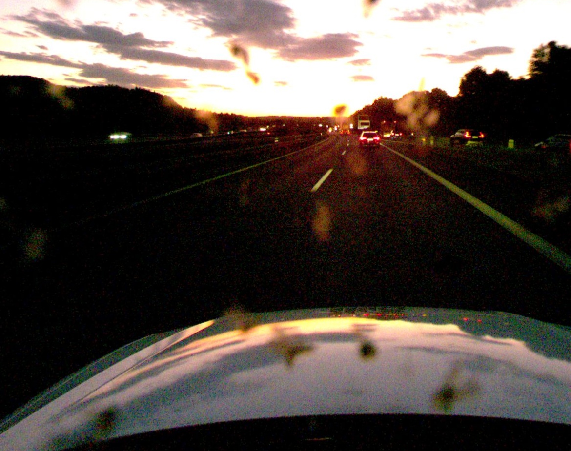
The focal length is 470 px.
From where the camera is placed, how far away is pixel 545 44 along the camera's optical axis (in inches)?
1800

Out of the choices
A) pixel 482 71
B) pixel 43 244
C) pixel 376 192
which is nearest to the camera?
pixel 43 244

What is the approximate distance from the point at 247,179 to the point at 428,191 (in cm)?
675

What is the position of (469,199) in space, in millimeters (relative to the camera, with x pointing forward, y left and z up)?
(9755, -3882, 480)

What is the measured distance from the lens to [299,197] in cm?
1104

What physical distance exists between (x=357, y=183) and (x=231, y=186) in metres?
3.56

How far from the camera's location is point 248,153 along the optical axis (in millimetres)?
26644

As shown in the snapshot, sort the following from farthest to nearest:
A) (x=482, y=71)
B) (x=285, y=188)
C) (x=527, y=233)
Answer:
(x=482, y=71)
(x=285, y=188)
(x=527, y=233)

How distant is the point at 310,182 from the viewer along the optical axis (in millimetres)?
14191

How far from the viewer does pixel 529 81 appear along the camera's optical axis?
46659 mm

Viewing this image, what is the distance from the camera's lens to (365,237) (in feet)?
22.2

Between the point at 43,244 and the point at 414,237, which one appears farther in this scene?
the point at 43,244

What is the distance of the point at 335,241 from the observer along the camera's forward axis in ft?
21.8

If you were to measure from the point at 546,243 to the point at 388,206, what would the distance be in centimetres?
371

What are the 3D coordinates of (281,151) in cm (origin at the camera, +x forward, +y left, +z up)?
(3366, 32, 508)

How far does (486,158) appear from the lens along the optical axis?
22080 millimetres

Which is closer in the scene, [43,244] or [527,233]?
[527,233]

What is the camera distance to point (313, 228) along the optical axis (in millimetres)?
7554

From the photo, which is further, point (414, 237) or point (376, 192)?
point (376, 192)

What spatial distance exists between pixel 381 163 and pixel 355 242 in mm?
15223

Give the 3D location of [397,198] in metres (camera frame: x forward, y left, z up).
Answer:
(10.32, -2.44, 0.54)

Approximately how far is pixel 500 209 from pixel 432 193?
104 inches

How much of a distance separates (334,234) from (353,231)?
0.38m
